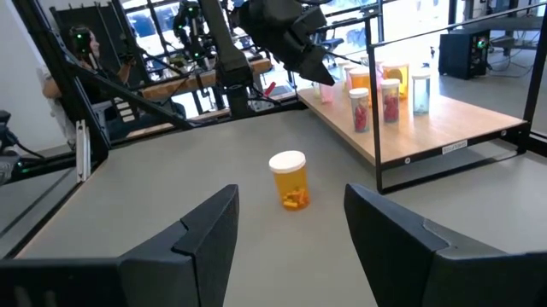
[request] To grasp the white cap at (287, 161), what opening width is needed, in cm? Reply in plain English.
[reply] Width-wise, the white cap at (287, 161) comes in at 4 cm.
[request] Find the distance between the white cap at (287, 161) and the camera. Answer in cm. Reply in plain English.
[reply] The range from the camera to the white cap at (287, 161) is 34 cm.
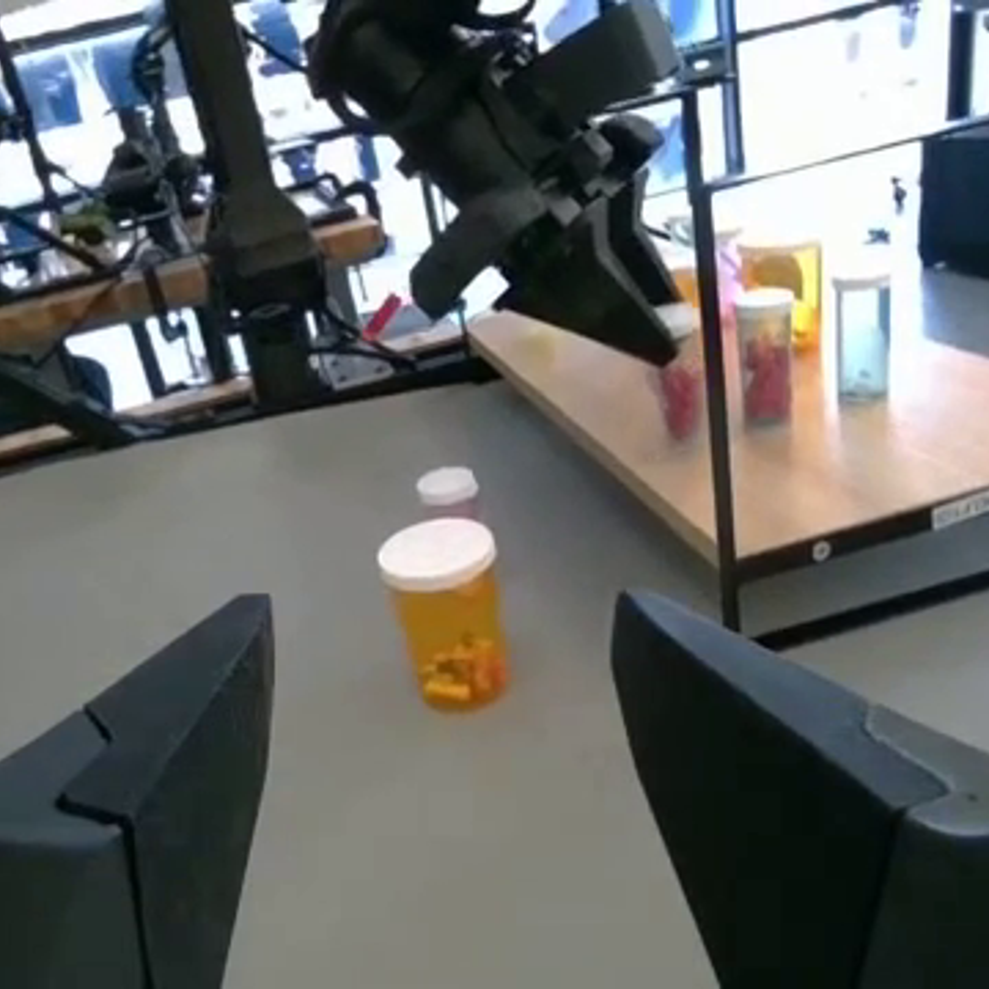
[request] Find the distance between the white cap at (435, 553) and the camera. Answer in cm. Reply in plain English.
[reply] The range from the camera to the white cap at (435, 553) is 34 cm.
